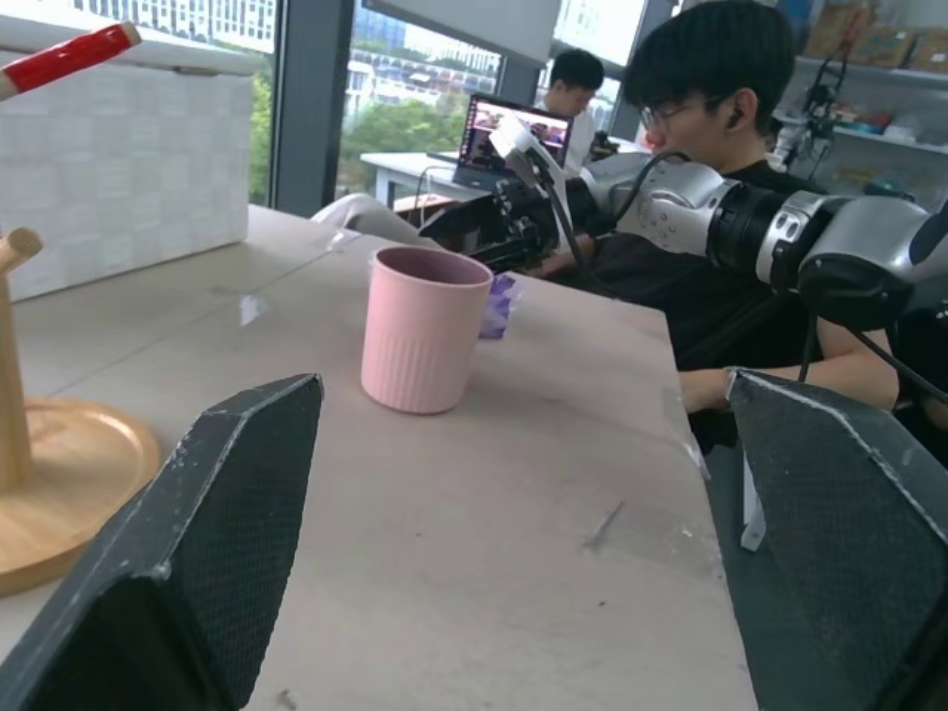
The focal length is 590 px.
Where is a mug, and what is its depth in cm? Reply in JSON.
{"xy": [425, 328], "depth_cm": 37.5}
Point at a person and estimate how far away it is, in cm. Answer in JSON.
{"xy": [710, 104], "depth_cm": 84.6}
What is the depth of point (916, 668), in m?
0.064
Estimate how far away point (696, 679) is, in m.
0.253
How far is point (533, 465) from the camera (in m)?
0.372
